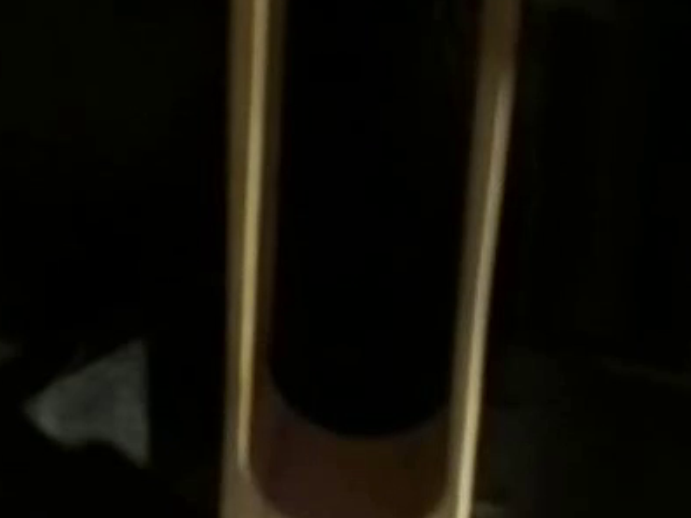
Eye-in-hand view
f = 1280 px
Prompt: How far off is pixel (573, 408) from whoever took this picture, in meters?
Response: 0.152 meters

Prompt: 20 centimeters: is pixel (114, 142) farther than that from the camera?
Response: no

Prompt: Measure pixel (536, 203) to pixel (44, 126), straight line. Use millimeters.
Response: 56 millimeters

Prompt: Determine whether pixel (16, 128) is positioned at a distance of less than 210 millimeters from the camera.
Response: yes

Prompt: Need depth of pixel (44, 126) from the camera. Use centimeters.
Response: 14.2 centimeters

